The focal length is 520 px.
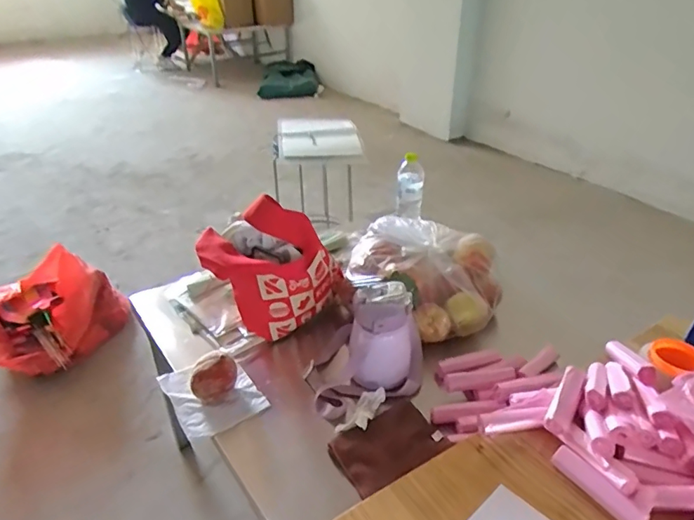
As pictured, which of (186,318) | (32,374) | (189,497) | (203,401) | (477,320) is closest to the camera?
(203,401)

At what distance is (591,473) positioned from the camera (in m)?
0.670

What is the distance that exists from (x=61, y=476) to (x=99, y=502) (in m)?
0.183

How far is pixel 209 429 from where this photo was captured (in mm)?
859

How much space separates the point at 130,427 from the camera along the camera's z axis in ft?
5.029

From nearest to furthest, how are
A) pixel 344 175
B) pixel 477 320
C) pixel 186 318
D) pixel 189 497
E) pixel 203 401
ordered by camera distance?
pixel 203 401
pixel 477 320
pixel 186 318
pixel 189 497
pixel 344 175

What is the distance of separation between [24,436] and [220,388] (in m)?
1.070

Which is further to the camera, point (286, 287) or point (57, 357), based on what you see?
point (57, 357)

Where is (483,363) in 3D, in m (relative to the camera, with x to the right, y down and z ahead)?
(0.240, 0.182, 0.920)

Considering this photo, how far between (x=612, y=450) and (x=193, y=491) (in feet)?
3.268

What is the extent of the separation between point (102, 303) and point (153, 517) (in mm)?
960

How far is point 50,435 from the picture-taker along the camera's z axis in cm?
155.1

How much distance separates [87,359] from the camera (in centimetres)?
185.4

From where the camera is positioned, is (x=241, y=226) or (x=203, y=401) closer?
(x=203, y=401)

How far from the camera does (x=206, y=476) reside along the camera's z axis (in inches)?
52.01

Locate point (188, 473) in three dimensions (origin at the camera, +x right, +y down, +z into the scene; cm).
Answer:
(-40.9, 55.0, 135.1)

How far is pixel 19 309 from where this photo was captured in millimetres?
1989

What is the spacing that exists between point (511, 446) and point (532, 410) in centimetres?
6.3

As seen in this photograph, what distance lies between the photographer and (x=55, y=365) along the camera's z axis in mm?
1786

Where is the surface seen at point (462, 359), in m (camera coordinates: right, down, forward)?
(0.204, 0.176, 0.924)

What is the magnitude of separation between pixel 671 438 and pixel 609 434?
0.260 ft

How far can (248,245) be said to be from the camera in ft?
3.274

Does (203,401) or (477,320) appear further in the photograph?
(477,320)
